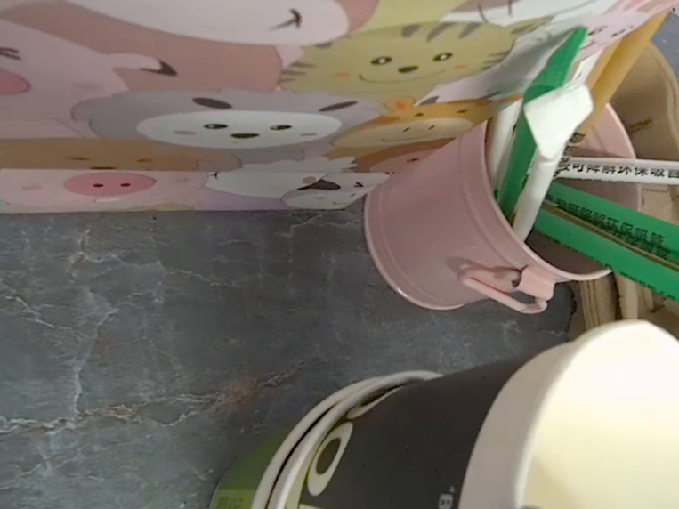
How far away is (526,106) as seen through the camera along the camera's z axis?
0.13 m

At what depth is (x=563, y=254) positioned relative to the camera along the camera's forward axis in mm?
270

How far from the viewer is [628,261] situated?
232mm

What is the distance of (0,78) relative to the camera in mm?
132

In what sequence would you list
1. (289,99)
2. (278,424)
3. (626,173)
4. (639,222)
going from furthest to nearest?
(278,424) → (626,173) → (639,222) → (289,99)

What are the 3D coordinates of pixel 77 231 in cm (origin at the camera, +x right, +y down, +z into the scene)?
(-10.2, -1.0, 28.3)

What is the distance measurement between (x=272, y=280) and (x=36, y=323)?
0.09 metres

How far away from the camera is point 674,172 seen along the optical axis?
0.815ft

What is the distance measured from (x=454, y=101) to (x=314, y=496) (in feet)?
0.35

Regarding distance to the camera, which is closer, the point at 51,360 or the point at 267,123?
the point at 267,123

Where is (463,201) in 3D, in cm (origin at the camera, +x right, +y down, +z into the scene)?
(5.2, -2.0, 24.0)

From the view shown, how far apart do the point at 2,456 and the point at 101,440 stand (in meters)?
0.03

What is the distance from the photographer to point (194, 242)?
299 mm

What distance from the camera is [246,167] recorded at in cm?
22.4

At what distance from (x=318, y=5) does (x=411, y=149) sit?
0.14 metres

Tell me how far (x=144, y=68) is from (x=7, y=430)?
0.19 metres

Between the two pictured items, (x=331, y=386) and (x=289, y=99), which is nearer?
(x=289, y=99)

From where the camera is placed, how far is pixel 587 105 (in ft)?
0.42

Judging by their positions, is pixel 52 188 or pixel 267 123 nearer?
pixel 267 123

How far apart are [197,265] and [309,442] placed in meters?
0.13

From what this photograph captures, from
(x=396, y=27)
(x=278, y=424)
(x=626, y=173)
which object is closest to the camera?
(x=396, y=27)

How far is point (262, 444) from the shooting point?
0.28m

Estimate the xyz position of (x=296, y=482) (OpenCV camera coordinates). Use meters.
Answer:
(-0.009, 0.060, 0.183)
